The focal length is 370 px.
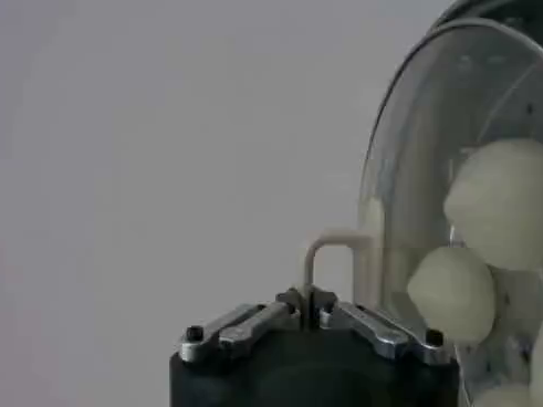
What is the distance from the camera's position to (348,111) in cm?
49.2

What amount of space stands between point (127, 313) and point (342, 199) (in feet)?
1.148

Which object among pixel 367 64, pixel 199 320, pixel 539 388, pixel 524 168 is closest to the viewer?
pixel 539 388

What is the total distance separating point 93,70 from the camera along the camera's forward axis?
0.500 m

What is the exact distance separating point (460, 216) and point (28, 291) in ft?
1.892

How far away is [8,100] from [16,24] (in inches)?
3.91

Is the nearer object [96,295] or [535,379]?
[535,379]

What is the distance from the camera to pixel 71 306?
0.537m

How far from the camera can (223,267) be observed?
524 mm

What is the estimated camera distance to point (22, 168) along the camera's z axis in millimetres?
517

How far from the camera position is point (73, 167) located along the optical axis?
51.5 cm

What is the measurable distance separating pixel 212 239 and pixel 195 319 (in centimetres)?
12.0

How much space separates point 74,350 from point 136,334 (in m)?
0.095

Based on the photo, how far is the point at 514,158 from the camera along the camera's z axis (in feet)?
0.636

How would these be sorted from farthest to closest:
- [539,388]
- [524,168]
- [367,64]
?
[367,64] → [524,168] → [539,388]

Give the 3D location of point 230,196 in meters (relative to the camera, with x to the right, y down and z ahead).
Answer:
(-0.056, -0.010, 0.512)

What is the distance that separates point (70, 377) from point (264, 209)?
15.08 inches

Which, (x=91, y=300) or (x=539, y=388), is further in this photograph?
(x=91, y=300)

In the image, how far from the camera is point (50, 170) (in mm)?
516

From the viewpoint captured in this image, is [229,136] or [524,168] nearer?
[524,168]

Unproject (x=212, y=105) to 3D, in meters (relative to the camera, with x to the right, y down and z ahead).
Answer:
(-0.079, -0.133, 0.499)

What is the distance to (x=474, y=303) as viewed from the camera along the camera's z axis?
0.797 ft

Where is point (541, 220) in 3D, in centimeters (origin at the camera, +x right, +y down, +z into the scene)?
(14.3, 0.9, 18.6)
